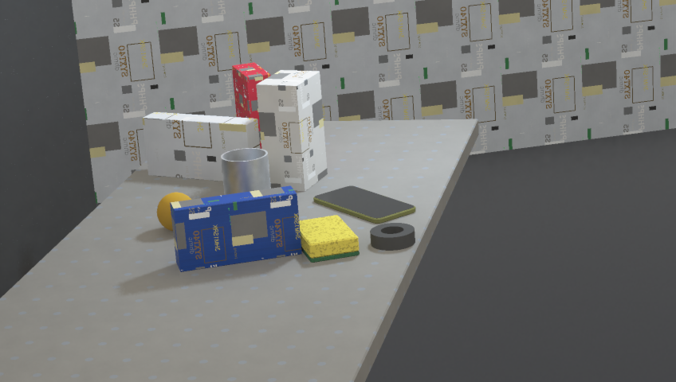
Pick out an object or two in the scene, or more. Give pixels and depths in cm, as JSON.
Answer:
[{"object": "phone", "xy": [364, 204], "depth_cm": 249.3}]

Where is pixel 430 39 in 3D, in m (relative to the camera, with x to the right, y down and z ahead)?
(0.307, -0.506, 5.641)

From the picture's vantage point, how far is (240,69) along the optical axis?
8.939 ft

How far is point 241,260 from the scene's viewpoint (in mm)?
2313

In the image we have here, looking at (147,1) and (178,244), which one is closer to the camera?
(178,244)

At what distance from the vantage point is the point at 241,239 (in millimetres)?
2304

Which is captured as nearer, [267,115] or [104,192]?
[267,115]

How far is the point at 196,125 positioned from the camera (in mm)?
2673

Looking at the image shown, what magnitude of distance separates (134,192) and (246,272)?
44.3 centimetres

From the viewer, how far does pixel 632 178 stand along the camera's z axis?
540.8cm

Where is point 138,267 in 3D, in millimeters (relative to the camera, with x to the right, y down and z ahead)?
(-274, 106, 2326)

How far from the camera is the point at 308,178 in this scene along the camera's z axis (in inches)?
102.77

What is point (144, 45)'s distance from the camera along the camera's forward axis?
17.879 ft

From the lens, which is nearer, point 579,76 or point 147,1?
point 147,1

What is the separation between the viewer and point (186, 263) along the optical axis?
2295 mm

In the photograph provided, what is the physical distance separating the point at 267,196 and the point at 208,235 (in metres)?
0.10

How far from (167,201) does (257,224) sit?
193 mm

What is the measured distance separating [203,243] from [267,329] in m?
0.25
